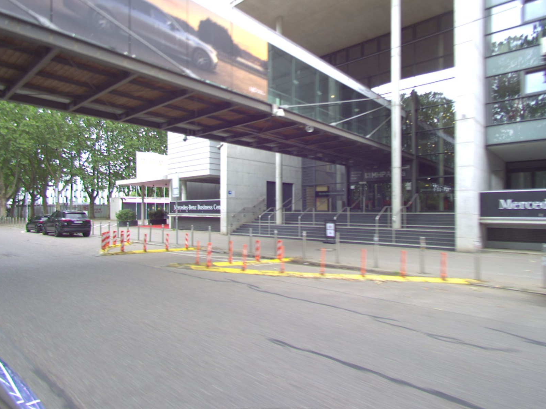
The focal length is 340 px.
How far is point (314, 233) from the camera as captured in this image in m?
18.7

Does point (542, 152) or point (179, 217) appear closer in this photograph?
point (542, 152)

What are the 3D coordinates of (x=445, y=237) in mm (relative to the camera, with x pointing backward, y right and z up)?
(-14598, 7419, -1375)

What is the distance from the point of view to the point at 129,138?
52.4 metres

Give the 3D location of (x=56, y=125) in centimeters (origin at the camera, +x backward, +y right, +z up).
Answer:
(-4779, -3030, 1077)

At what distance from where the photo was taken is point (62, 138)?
50971mm

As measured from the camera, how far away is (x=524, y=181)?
1860 centimetres

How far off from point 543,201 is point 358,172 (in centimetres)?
1347

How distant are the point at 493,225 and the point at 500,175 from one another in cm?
522

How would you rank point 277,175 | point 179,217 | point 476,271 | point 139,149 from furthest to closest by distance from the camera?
1. point 139,149
2. point 179,217
3. point 277,175
4. point 476,271

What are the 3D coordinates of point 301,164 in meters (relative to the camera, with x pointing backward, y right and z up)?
(-28.69, 2.43, 3.29)

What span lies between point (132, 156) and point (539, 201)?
51.8 metres

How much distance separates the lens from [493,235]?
48.3ft

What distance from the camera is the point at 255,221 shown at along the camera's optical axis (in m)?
24.3

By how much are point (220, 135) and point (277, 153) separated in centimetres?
606

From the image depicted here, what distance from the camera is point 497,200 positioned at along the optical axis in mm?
13247

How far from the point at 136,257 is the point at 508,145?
15406 millimetres

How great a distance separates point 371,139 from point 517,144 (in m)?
6.13

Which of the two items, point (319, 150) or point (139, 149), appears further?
point (139, 149)

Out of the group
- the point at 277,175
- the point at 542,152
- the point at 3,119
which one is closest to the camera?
the point at 542,152

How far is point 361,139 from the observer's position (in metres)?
16.6

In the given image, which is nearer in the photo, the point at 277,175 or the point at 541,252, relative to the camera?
the point at 541,252

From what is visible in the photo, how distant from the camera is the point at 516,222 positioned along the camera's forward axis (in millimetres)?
12802
